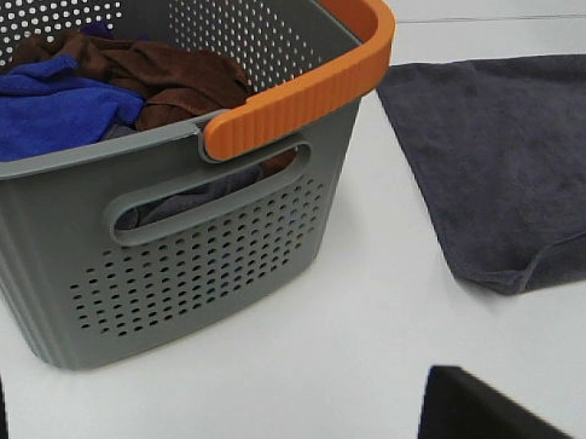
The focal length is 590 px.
In the end effector's frame, what displacement reaches the towel at (x=36, y=110)? Left by 5.1 inches, then up by 0.5 inches, then forward by 14.5 inches.
For alignment with the grey perforated basket at (x=96, y=293), would you move the gripper left or right? Left.
